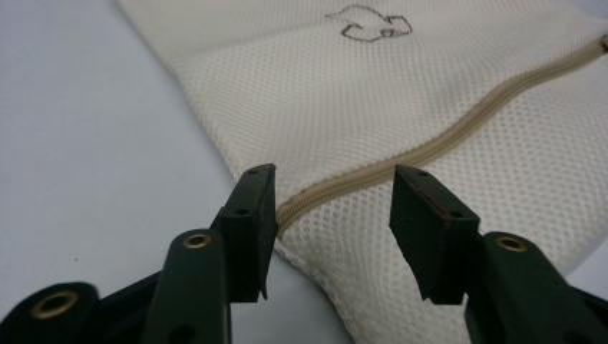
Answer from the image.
<question>From where this photo was taken, how far away is the tan zipper at pixel <438, 148>? Tell me briefly.</question>
<answer>It's roughly 16.5 centimetres from the lens.</answer>
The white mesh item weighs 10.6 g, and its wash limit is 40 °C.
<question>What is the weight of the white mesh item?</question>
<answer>10.6 g</answer>
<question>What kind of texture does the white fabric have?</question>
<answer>It has a mesh texture like a net, with many tiny holes.</answer>
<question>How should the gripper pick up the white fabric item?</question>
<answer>Gently pinch a fold of it.</answer>
<question>Which lies at a shorter distance from the camera: pixel <504, 291> or pixel <383, 168>? Tell me briefly.</question>
<answer>That would be pixel <504, 291>.</answer>
<question>How much deeper does pixel <111, 75> sit in the image than pixel <399, 197>? Tell me briefly.</question>
<answer>The gap is 11.6 centimetres.</answer>
<question>Quick one: depth of pixel <159, 98>? Tell me briefly.</question>
<answer>Roughly 19.5 centimetres from the viewpoint.</answer>
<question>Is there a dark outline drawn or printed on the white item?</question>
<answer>Yes, near the top of the view.</answer>
